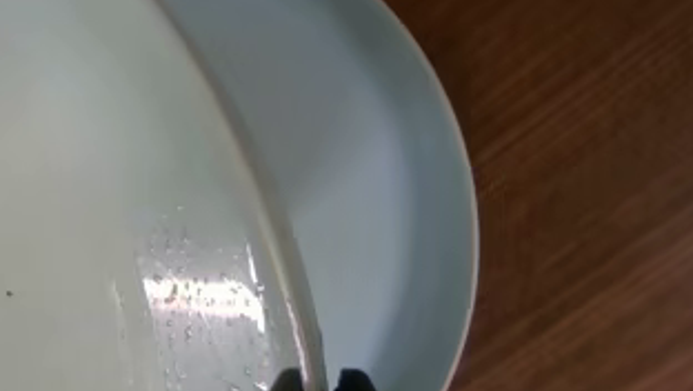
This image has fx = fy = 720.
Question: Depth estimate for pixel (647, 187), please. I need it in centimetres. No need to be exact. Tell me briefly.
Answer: The distance between the lens and pixel (647, 187) is 19 cm.

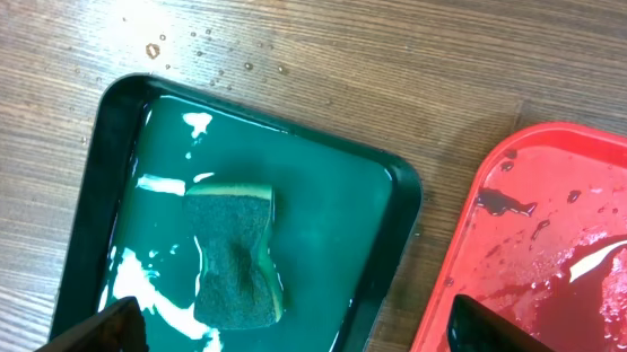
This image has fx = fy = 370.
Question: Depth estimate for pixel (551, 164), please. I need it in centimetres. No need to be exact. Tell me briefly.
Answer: The distance between the lens and pixel (551, 164) is 24 cm.

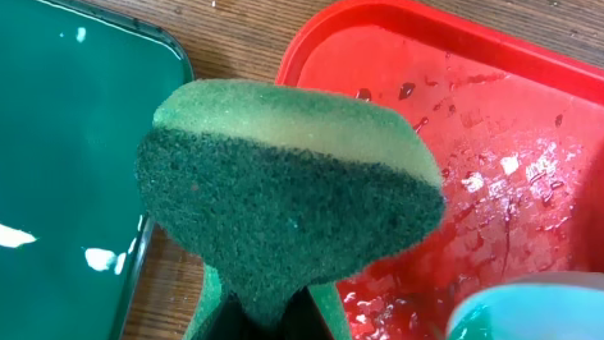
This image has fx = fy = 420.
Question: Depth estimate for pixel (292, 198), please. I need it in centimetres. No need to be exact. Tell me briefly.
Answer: The distance between the lens and pixel (292, 198) is 7 cm.

